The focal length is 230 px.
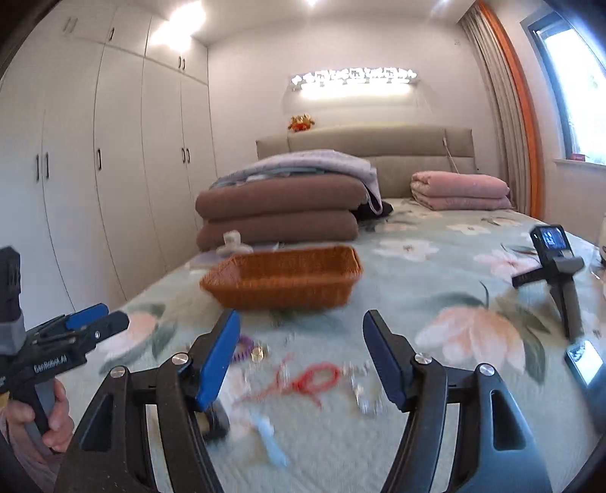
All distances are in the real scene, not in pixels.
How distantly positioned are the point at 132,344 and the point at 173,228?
139.7 cm

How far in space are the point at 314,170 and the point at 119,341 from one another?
79.6 centimetres

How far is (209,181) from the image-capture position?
1.982 metres

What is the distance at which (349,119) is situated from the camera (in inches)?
69.24

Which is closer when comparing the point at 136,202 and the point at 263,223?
the point at 263,223

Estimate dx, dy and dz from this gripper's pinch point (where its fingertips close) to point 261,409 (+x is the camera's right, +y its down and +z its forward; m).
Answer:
(-0.044, 0.133, 0.079)

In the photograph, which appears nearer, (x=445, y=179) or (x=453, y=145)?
(x=445, y=179)

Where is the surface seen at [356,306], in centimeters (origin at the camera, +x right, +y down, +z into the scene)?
(9.3, 9.1, 38.3)

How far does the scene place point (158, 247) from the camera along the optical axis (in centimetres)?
136.2

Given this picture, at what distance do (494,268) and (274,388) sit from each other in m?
0.537

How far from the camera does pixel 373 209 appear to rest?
0.907m

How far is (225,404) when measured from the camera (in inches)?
8.42

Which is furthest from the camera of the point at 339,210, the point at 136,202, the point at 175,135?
the point at 175,135

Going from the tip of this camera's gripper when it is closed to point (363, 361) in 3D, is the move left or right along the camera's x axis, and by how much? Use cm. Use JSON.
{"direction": "right", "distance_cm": 7.5}

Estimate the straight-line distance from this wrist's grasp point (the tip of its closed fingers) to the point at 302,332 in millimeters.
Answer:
220

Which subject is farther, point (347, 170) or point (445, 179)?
point (445, 179)

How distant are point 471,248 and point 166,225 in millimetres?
1720

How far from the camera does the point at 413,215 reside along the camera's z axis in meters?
1.060

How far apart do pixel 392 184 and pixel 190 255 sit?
1685 mm

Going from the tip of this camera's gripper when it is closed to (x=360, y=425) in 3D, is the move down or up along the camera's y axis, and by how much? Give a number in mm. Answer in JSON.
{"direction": "down", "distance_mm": 129}

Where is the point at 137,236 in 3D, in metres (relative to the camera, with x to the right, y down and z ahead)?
(-1.019, -0.100, 1.176)

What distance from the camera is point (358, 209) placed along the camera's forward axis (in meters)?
0.965

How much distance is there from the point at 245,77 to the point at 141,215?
164.5cm

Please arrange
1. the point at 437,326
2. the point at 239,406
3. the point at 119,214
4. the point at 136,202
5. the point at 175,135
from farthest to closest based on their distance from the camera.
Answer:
1. the point at 175,135
2. the point at 136,202
3. the point at 119,214
4. the point at 437,326
5. the point at 239,406

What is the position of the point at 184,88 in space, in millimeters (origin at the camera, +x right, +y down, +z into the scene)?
(-1032, -1434, 1469)

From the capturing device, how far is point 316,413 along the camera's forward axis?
0.195 metres

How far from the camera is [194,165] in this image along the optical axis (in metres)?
1.747
